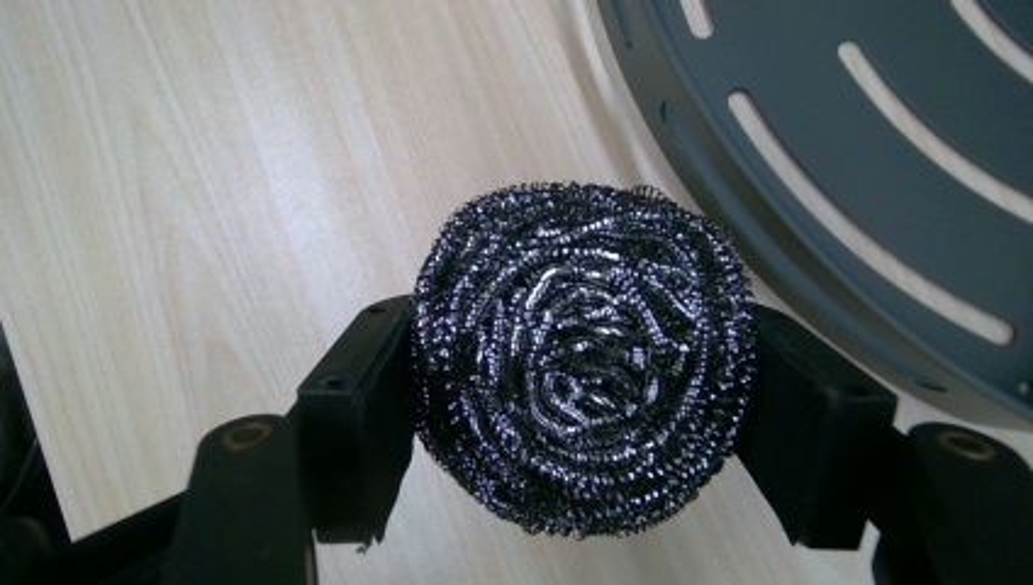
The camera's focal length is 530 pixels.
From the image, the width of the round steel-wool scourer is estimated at 5 cm.
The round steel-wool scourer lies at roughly 8 cm from the camera.
